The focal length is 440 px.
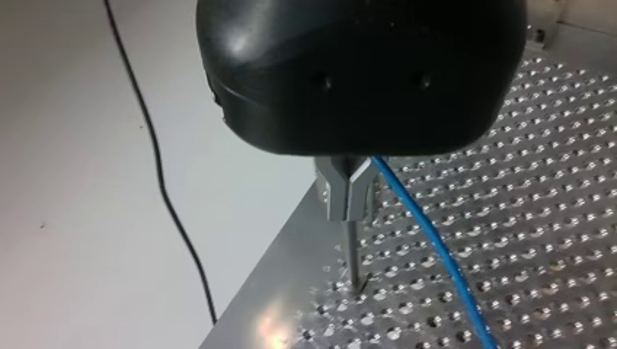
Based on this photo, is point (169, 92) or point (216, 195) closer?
point (216, 195)

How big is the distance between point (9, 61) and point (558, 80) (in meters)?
1.90

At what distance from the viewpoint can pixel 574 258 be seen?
0.32 metres

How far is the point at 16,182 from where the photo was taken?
1321mm

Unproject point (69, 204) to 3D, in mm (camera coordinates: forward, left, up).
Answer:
(1253, 689, -45)

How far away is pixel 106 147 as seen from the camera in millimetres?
1362

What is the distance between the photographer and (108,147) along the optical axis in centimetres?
136.2

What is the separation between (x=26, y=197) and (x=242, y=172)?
63.1 cm

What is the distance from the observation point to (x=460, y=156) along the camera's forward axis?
37.8 centimetres

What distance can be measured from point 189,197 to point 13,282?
1.599ft

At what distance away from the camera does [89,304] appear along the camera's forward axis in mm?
1085

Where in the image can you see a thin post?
(352, 252)

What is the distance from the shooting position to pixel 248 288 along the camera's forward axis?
1.078 feet

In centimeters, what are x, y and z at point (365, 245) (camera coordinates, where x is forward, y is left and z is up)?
(33.9, -4.0, -4.4)

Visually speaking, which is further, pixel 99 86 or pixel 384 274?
pixel 99 86

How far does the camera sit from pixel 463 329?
0.30 m

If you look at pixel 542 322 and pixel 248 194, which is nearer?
pixel 542 322

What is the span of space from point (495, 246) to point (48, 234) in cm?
122.5

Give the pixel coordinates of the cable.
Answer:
(438, 240)
